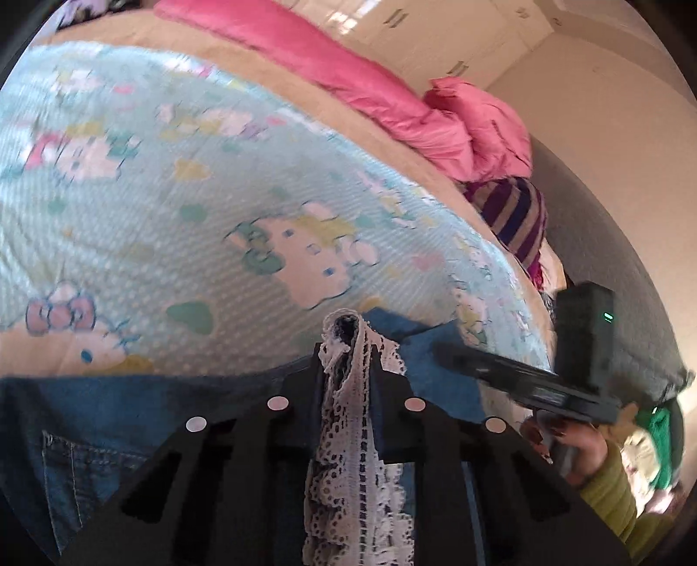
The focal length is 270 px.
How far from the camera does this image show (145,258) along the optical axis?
118 millimetres

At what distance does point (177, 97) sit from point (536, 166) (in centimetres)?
180.7

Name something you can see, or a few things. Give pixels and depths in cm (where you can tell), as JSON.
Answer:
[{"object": "white lace hem", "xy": [349, 435]}, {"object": "light blue cartoon-print bedspread", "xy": [174, 217], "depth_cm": 14.2}, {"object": "pink duvet", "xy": [391, 99], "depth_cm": 61.7}, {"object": "striped cloth", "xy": [519, 221], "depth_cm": 80.0}]

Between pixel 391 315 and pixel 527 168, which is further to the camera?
pixel 527 168

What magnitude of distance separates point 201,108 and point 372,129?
45.5 centimetres

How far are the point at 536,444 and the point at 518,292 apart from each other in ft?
1.620

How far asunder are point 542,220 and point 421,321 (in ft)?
3.226

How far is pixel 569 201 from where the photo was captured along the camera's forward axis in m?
1.043

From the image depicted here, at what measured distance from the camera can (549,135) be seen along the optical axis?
53.11 inches

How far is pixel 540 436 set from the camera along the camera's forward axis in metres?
0.165

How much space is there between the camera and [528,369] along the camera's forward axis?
5.54 inches

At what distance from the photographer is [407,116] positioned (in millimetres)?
636

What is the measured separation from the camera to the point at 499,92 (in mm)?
1774

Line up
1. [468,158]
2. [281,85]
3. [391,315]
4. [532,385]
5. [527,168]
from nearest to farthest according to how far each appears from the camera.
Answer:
[532,385], [391,315], [281,85], [468,158], [527,168]

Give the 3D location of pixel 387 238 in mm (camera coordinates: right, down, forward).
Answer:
(45, -53, 285)

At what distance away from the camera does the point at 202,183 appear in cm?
17.0

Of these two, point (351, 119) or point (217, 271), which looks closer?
point (217, 271)

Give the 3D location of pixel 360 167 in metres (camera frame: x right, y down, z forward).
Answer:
(0.020, -0.172, 0.357)
